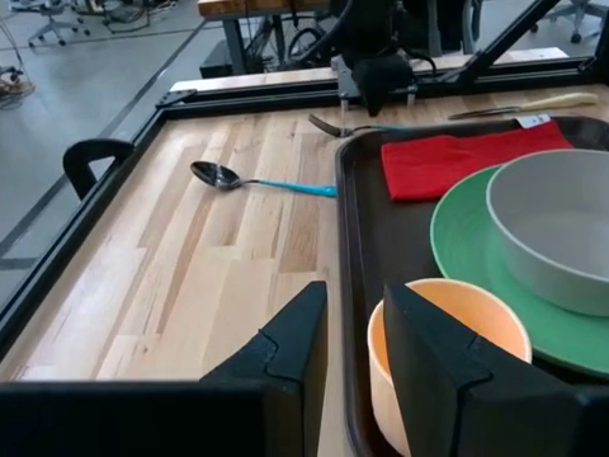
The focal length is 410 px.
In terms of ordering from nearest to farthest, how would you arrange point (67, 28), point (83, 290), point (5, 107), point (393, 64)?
point (83, 290), point (393, 64), point (5, 107), point (67, 28)

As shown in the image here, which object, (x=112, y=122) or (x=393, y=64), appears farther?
(x=112, y=122)

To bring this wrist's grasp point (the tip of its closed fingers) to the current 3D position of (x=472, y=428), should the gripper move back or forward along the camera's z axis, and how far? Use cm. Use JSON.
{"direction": "back", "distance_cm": 5.1}

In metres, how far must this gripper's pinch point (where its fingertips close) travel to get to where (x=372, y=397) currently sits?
0.186

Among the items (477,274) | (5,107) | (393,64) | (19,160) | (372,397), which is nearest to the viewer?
(372,397)

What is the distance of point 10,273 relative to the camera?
1.915 meters

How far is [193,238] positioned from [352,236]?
0.183 m

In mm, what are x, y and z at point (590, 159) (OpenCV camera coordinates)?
(265, -64, 365)

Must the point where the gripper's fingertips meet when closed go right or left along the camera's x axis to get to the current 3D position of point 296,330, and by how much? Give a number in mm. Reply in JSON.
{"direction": "left", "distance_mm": 17}

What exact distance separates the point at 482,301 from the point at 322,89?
1.847 feet

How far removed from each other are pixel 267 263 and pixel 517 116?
42.7 cm

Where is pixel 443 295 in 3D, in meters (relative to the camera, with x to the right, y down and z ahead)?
(0.088, 0.042, 0.255)

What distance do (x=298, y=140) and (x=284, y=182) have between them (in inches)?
4.59

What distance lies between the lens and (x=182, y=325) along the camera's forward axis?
14.84 inches

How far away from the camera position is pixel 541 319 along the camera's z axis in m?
0.321

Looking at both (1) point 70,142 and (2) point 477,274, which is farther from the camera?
(1) point 70,142

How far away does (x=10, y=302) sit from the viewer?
404 mm

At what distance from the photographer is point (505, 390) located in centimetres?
5.5

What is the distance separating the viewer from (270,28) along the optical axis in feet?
8.317

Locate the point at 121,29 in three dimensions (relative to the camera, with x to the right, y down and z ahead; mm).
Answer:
(-2271, -2466, 5202)

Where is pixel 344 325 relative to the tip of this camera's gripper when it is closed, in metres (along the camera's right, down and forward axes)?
(0.017, 0.058, 0.222)

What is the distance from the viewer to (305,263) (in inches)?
16.44

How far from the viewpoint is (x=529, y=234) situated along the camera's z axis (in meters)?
0.381

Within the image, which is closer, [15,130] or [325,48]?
[325,48]

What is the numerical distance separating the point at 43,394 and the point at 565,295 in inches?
13.57

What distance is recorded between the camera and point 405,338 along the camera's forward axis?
0.087 meters

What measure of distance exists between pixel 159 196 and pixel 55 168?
8.348ft
